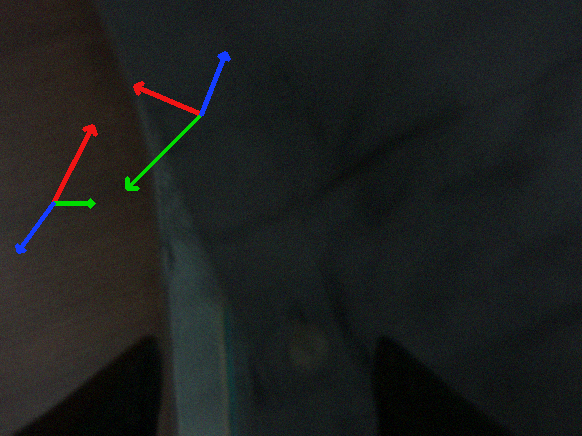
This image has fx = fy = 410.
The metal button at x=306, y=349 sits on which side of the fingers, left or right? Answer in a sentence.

From the hand's current position, the metal button at x=306, y=349 is to the right.

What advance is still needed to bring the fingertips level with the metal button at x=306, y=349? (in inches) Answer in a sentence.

In the gripper's forward direction, the gap from the tips to the metal button at x=306, y=349 measures 2.0 in.

